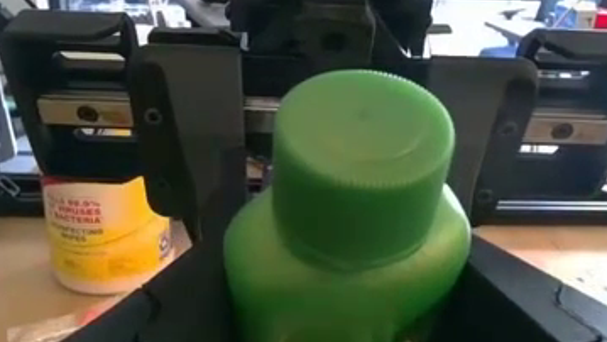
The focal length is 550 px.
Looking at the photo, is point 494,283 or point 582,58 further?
point 582,58

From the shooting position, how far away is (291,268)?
7.5cm

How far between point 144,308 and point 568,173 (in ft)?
0.498

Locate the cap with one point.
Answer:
[357, 168]

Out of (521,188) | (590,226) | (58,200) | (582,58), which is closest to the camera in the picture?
(582,58)

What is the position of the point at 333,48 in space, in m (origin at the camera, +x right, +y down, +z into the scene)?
(0.009, -0.037, 0.164)

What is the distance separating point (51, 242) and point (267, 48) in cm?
36.5

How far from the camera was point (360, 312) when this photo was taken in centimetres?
7.5

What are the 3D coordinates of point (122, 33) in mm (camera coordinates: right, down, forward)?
(-50, -38, 149)

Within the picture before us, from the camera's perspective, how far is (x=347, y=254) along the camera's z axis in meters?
0.072

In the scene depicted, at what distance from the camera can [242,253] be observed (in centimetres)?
8.0

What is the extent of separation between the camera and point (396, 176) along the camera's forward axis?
67mm

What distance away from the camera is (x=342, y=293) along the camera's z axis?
74 millimetres

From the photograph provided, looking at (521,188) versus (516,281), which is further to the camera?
(521,188)

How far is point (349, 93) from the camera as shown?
0.075 metres

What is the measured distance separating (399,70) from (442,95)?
2.5 centimetres

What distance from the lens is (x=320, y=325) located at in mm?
76

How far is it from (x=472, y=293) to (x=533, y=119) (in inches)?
3.82
